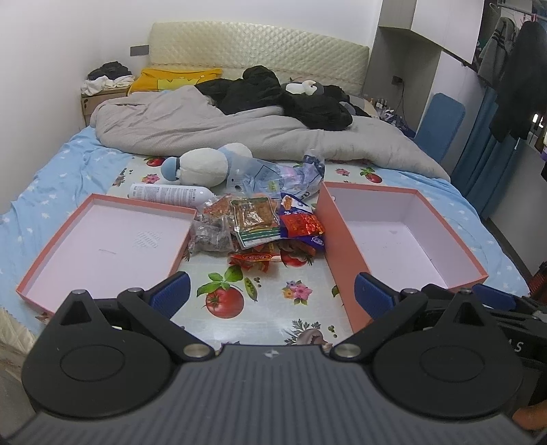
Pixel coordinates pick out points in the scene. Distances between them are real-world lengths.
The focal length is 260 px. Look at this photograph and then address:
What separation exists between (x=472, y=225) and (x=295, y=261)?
761 millimetres

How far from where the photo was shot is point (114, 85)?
1.44 meters

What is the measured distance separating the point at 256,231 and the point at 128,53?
2.11m

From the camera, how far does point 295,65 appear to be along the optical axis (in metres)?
1.79

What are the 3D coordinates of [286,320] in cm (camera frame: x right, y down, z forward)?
(2.2, 18.1, 41.7)

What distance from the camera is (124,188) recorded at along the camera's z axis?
24.99 inches

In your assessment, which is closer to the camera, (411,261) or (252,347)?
(252,347)

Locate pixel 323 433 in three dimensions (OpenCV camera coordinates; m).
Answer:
(0.009, 0.041, 0.034)

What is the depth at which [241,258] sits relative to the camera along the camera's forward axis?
493 millimetres

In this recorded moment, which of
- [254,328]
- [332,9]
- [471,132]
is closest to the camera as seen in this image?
[254,328]

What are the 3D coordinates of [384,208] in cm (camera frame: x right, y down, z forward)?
(30.7, -1.9, 66.6)

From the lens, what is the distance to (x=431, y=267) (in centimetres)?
56.2

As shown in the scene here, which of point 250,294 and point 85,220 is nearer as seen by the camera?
point 250,294

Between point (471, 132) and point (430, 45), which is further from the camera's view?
point (471, 132)

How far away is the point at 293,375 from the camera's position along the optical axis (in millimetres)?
51

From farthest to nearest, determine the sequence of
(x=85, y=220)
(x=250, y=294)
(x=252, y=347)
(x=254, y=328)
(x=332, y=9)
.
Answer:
(x=332, y=9)
(x=85, y=220)
(x=250, y=294)
(x=254, y=328)
(x=252, y=347)

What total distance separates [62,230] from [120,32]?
2006 millimetres

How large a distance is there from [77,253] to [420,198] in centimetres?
86.5

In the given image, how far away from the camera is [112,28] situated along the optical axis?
138.7 centimetres

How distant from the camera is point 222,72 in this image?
5.748ft

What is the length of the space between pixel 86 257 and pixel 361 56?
2278mm

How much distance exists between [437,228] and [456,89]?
1891 mm

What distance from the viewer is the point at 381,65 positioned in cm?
184.6
